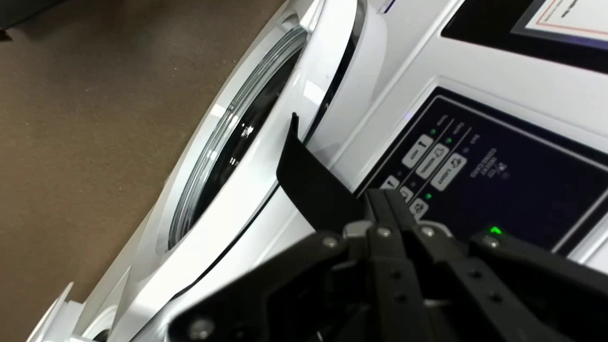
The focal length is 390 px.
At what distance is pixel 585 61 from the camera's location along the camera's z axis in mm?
191

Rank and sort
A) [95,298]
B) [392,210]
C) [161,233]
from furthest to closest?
[95,298] → [161,233] → [392,210]

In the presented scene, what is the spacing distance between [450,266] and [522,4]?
21.6cm

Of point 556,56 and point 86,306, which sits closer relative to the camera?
point 556,56

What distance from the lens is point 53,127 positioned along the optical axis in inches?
40.67

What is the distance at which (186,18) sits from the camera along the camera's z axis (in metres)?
1.019

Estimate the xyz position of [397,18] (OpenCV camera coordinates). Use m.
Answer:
(0.090, -0.146, 0.367)

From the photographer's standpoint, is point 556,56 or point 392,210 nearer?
point 392,210

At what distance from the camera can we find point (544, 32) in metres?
0.217

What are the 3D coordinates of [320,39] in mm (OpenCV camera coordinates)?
(17, -139, 406)

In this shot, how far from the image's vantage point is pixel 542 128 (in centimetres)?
19.2

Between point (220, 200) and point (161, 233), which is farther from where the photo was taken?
point (161, 233)

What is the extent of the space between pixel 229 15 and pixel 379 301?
107.6 cm

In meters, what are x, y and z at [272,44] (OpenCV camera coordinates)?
(-0.058, -0.230, 0.704)

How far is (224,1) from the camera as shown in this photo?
1.028 m

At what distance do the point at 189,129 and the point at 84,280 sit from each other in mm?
576

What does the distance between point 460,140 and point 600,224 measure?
8.7cm

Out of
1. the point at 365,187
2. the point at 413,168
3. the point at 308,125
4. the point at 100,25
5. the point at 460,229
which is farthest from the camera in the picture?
the point at 100,25

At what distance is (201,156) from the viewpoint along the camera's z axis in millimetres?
711

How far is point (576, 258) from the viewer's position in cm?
15.7

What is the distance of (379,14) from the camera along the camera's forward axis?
412 millimetres

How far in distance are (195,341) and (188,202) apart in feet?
2.078

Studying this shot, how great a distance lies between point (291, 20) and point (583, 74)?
0.469 meters
